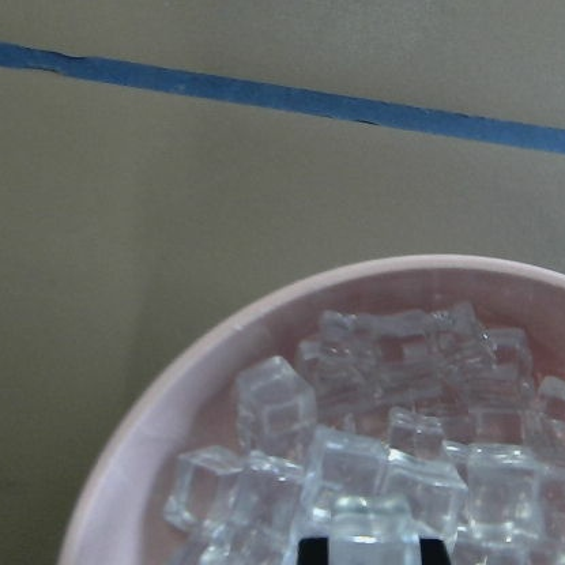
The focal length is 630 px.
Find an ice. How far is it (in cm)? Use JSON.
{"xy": [275, 398], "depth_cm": 21.4}
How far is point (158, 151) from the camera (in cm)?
25.9
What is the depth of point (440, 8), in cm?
26.3
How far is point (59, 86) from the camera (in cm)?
25.8
